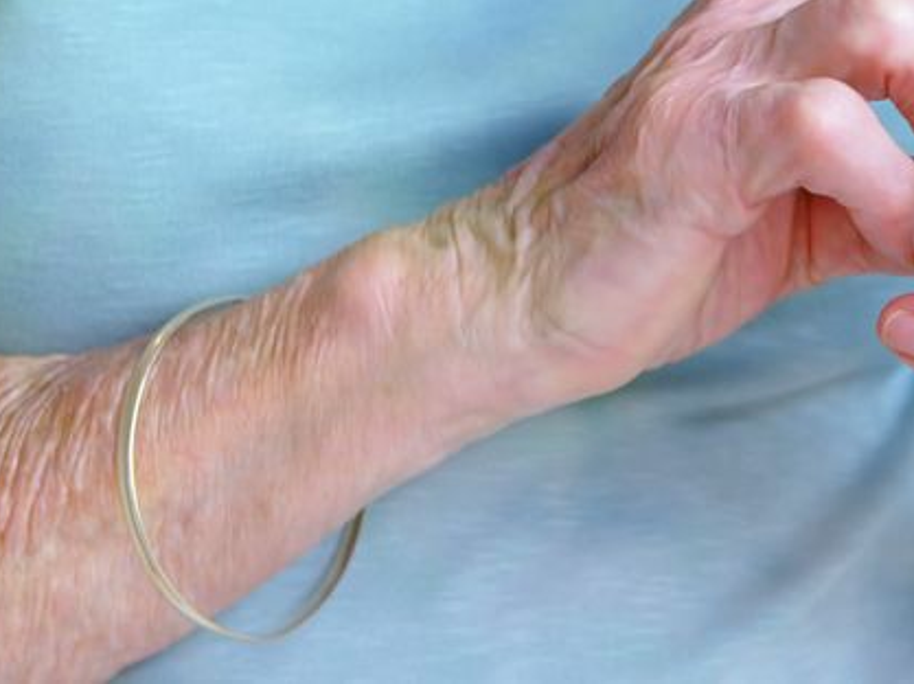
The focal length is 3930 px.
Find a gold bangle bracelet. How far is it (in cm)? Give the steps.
Pixel: (139, 507)
Edge pixels: (130, 369), (277, 641)
Size in pixels = √((277 − 130)² + (641 − 369)²) = 309 px
True size ≈ 5.9 cm
Distance = focal length × true size / size in pixels = 3930 × 5.9 / 309 = 75.0 cm
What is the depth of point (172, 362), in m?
0.753
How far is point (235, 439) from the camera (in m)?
0.745
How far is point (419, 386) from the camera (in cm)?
73.8
